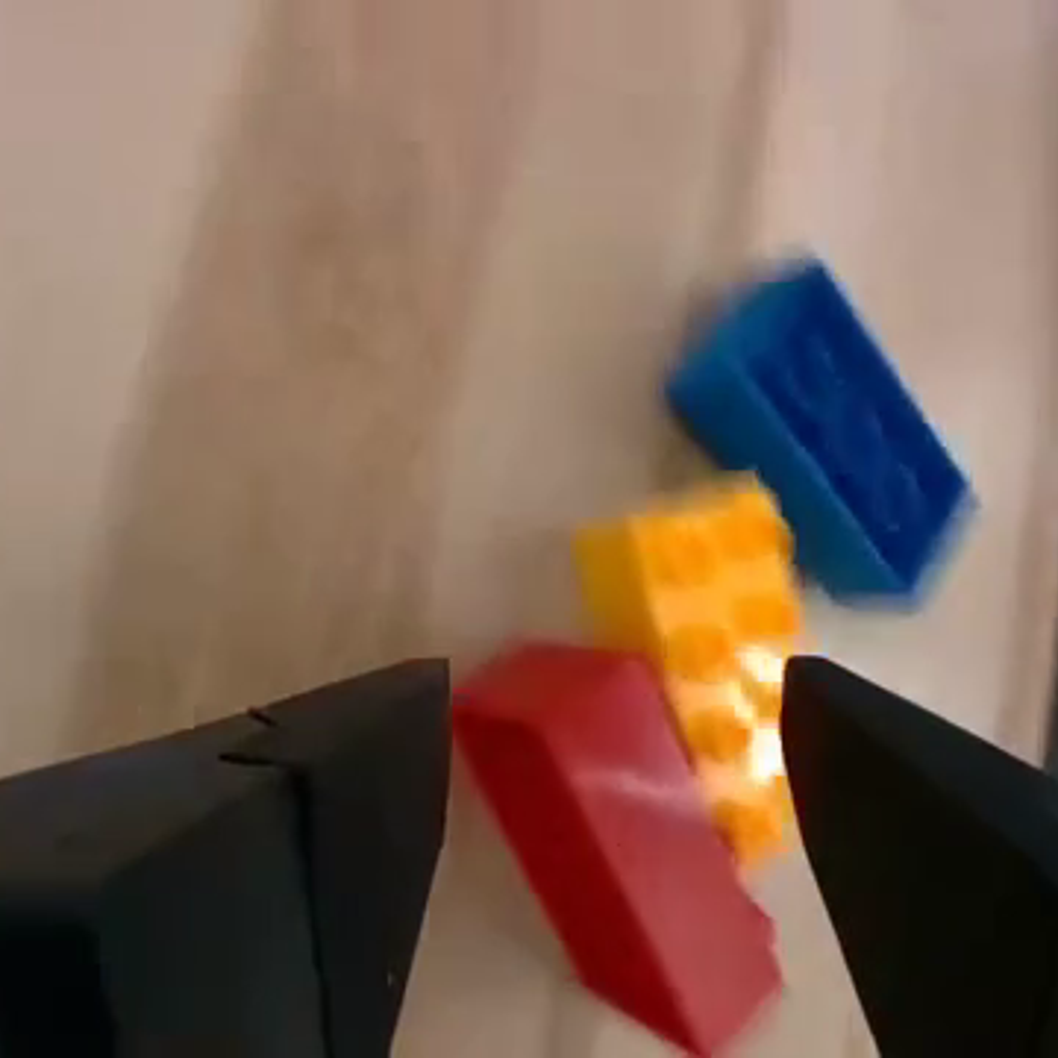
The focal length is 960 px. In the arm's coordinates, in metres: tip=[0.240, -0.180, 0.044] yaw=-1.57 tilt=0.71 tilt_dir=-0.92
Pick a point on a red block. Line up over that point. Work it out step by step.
Red block: pixel (606, 839)
Going straight down, the gripper lands at: (422, 673)
Error right in the image ≈ 0.014 m
Error up in the image ≈ -0.022 m
Image right, in the arm's axes = (cos(yaw), sin(yaw)) = (cos(-1.57), sin(-1.57)) = (0.001, -1.000)
Image up, in the arm's axes = (-sin(yaw), cos(yaw)) = (1.000, 0.001)
Move = error right × image right + error up × image up = 0.014 × (0.001, -1.000) + (-0.022) × (1.000, 0.001) = (-0.022, -0.014) m
New position = tip + move = (0.240, -0.180) + (-0.022, -0.014) = (0.218, -0.194) m
Distance to move = √((-0.022)² + (-0.014)²) = 0.026 m
Lined up to begin with (within 0.02 m)? 0.026 ≥ 0.02, so no
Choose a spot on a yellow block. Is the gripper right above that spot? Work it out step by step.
Yellow block: pixel (703, 615)
Going straight down, the gripper lands at: (422, 673)
Error right in the image ≈ 0.040 m
Error up in the image ≈ 0.009 m
Image right, in the arm's axes = (cos(yaw), sin(yaw)) = (cos(-1.57), sin(-1.57)) = (0.001, -1.000)
Image up, in the arm's axes = (-sin(yaw), cos(yaw)) = (1.000, 0.001)
Move = error right × image right + error up × image up = 0.040 × (0.001, -1.000) + 0.009 × (1.000, 0.001) = (0.009, -0.040) m
New position = tip + move = (0.240, -0.180) + (0.009, -0.040) = (0.249, -0.220) m
Distance to move = √(0.009² + (-0.040)²) = 0.041 m
Lined up (within 0.02 m)? 0.041 ≥ 0.02, so no
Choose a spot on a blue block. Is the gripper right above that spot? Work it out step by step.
Blue block: pixel (824, 433)
Going straight down, the gripper lands at: (422, 673)
Error right in the image ≈ 0.072 m
Error up in the image ≈ 0.042 m
Image right, in the arm's axes = (cos(yaw), sin(yaw)) = (cos(-1.57), sin(-1.57)) = (0.001, -1.000)
Image up, in the arm's axes = (-sin(yaw), cos(yaw)) = (1.000, 0.001)
Move = error right × image right + error up × image up = 0.072 × (0.001, -1.000) + 0.042 × (1.000, 0.001) = (0.042, -0.072) m
New position = tip + move = (0.240, -0.180) + (0.042, -0.072) = (0.282, -0.252) m
Distance to move = √(0.042² + (-0.072)²) = 0.083 m
Lined up (within 0.02 m)? 0.083 ≥ 0.02, so no
